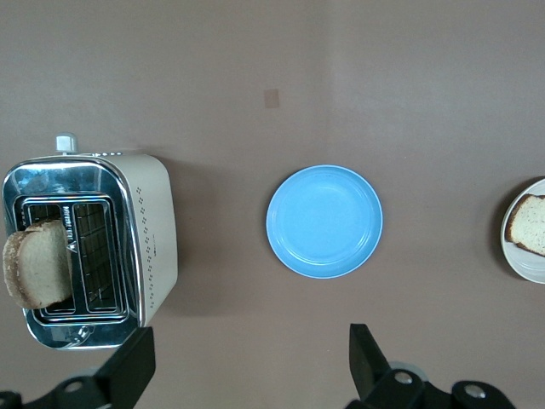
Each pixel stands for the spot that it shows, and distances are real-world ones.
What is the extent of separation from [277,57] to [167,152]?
23.9cm

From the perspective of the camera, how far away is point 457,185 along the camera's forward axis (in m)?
0.577

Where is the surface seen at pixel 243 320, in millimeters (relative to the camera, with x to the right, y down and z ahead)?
(-60, 210, 616)

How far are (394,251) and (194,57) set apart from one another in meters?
0.478

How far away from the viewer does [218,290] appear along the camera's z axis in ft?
1.982

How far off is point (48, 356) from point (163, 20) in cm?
64.2

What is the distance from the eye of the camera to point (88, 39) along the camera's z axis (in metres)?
0.520

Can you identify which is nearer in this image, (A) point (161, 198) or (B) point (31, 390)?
(A) point (161, 198)

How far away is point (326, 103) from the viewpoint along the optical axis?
547 millimetres

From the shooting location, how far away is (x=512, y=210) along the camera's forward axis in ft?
1.876

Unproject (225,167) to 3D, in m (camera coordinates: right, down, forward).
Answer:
(-0.085, -0.070, 0.563)

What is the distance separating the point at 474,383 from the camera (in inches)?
3.87

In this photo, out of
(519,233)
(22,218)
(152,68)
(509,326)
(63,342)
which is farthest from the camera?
(509,326)

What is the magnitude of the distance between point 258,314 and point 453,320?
1.220 ft

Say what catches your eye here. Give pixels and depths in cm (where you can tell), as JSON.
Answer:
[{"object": "plate", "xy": [536, 265]}, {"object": "slice", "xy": [528, 223], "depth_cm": 57.9}, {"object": "toaster", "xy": [129, 239], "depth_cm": 39.9}]

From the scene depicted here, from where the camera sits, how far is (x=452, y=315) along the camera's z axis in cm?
62.3

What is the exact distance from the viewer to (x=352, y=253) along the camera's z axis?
585 millimetres
